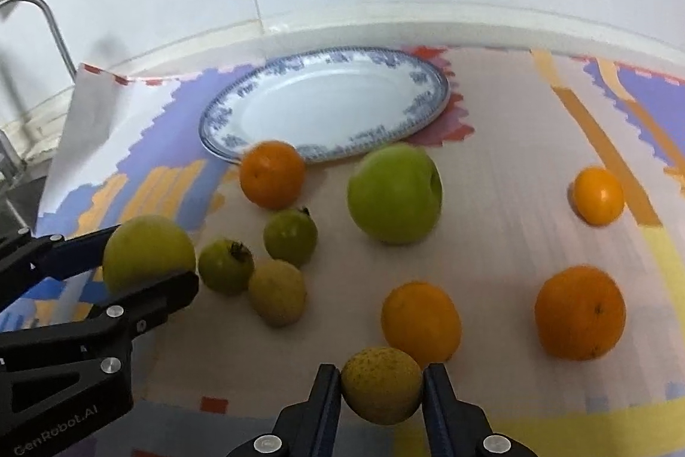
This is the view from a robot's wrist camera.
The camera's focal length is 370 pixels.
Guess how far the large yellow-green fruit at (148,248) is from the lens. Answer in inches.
5.5 in
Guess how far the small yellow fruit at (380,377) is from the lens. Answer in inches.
4.2 in
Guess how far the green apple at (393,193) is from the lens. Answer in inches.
6.4 in
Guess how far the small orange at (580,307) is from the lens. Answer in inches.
5.0 in
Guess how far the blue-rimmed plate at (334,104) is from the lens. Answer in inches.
11.5 in
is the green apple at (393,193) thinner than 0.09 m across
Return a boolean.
true
